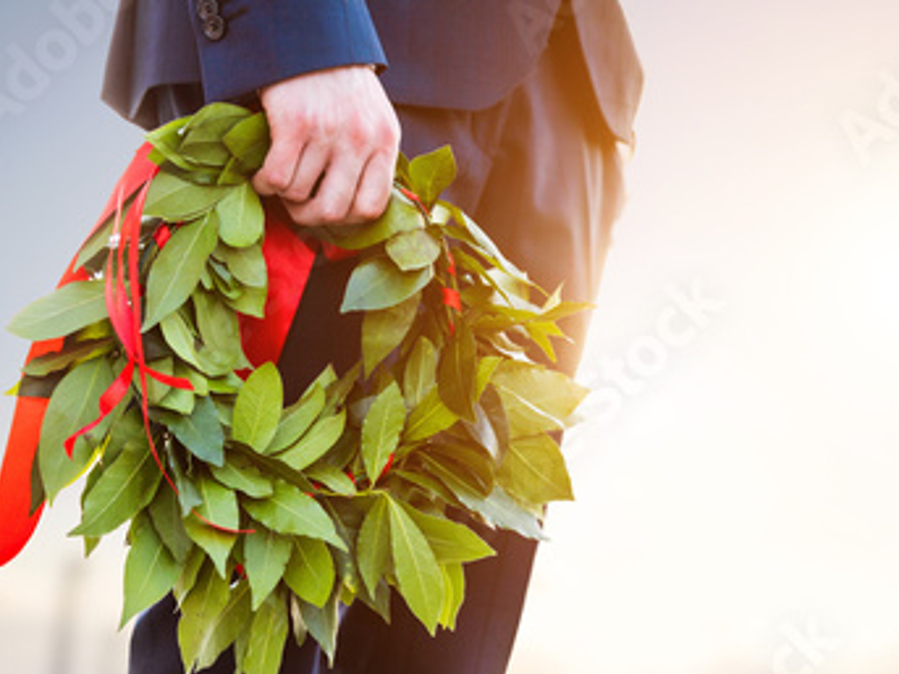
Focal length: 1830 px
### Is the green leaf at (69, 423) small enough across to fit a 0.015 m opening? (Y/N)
N

